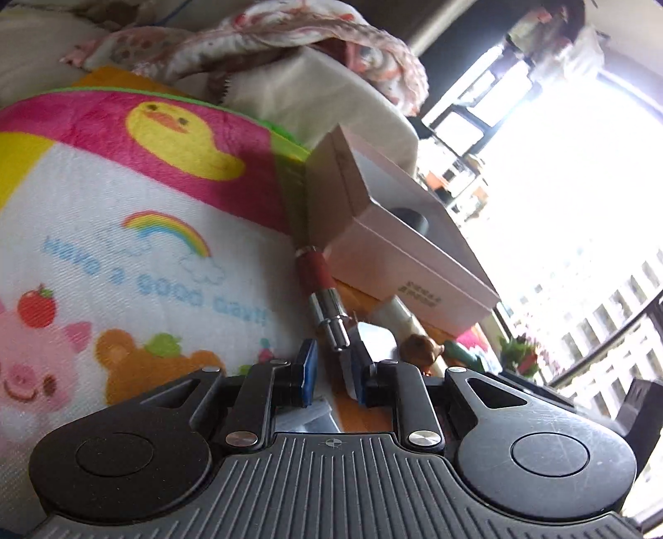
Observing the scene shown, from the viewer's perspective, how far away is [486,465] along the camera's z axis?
0.050 m

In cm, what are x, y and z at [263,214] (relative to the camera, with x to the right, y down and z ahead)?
(-5.4, -4.7, 23.8)

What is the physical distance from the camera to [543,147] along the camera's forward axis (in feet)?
6.647

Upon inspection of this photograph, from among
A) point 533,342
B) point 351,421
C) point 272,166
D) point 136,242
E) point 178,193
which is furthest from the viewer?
point 533,342

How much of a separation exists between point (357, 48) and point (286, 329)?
425mm

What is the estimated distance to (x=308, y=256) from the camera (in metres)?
0.206

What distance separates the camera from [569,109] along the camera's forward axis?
1645 mm

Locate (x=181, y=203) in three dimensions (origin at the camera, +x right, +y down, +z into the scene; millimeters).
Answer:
(-97, -45, 179)

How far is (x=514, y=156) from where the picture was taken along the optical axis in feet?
7.357

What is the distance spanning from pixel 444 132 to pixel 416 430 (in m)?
3.369

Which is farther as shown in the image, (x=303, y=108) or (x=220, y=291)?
(x=303, y=108)

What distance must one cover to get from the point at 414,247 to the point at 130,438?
21.3 cm

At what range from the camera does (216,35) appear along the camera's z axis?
1.031 feet

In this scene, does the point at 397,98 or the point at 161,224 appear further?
the point at 397,98

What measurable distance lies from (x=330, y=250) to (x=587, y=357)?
6.693 ft

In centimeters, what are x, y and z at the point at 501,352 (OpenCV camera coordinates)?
(99.1, 45.8, 158.5)

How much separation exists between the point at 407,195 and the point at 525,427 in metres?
0.387

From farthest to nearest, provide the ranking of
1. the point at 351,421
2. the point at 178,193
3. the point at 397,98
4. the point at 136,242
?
the point at 397,98 > the point at 178,193 > the point at 351,421 > the point at 136,242

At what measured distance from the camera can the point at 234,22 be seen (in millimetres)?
325

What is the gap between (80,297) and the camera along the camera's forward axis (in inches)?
3.86

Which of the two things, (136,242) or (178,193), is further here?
(178,193)

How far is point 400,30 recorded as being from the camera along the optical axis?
0.618 metres

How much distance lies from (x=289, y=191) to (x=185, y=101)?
165 millimetres
